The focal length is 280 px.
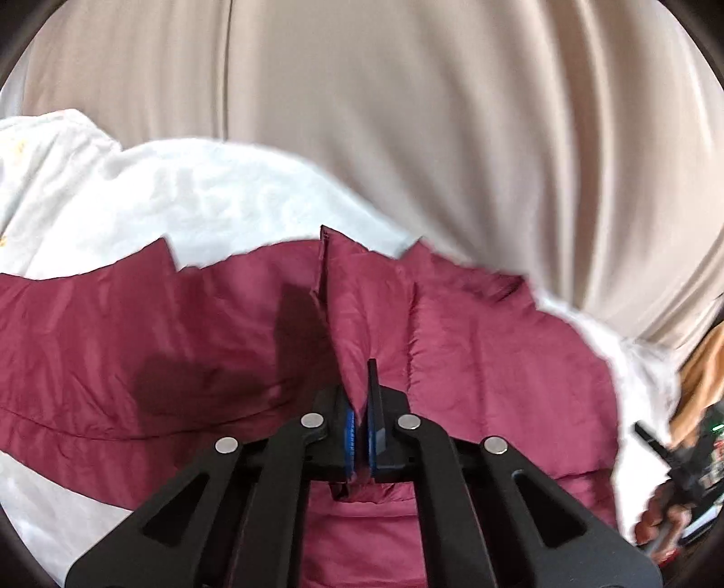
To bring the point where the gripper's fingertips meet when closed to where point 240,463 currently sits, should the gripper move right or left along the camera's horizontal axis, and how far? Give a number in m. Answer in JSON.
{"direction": "left", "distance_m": 0.033}

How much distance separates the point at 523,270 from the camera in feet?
1.256

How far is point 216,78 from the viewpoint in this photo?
0.215 metres

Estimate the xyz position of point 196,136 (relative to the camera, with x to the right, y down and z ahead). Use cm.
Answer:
(-21.1, -20.1, 26.6)

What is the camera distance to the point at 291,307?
218 mm

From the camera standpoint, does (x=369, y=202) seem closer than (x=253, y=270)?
No

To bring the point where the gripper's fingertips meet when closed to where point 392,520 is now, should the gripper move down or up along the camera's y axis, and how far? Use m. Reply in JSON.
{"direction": "down", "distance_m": 0.127}

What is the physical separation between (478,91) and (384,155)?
5.11 inches

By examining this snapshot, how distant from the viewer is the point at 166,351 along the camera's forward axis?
0.149 m

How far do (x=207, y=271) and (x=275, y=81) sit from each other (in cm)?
21.9

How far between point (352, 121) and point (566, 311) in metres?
0.486

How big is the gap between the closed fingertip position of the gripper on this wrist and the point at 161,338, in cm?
13.5

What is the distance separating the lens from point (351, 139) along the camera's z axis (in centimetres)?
27.8

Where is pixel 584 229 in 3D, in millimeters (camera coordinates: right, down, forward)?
(313, -92, 294)

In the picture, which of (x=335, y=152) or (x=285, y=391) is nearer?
(x=285, y=391)

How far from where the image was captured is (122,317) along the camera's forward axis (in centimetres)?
14.2

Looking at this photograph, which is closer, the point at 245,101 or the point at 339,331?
the point at 339,331

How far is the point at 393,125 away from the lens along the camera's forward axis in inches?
10.10

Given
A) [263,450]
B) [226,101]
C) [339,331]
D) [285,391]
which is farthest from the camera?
[226,101]

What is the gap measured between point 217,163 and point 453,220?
0.950 ft

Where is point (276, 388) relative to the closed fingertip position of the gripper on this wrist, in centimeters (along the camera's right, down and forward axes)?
(-6.0, 3.1, 5.1)

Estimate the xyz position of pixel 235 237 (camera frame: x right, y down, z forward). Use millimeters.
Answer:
(-116, -52, 233)

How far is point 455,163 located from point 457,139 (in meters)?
0.030

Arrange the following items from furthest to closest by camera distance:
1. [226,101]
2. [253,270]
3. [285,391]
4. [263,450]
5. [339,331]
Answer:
[226,101]
[253,270]
[285,391]
[339,331]
[263,450]

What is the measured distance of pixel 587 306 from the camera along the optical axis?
0.424 meters

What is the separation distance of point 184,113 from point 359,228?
0.910 ft

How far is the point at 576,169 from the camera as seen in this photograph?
0.235 m
